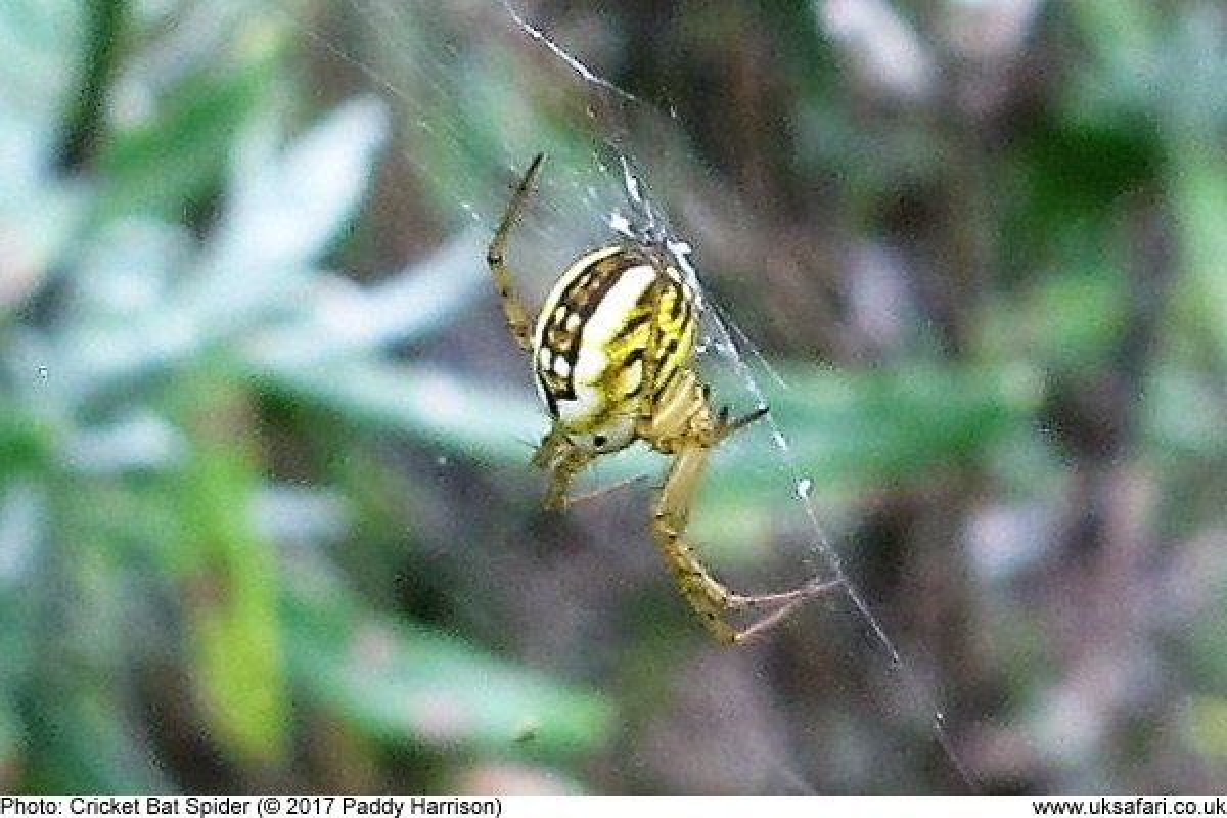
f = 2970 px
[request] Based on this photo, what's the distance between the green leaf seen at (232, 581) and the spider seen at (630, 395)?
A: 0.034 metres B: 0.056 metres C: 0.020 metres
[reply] C
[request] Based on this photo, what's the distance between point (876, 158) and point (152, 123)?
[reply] 0.035 metres.
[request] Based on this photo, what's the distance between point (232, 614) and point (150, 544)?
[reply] 0.004 metres.
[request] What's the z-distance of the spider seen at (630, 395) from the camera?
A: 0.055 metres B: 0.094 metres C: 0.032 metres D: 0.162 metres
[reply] B
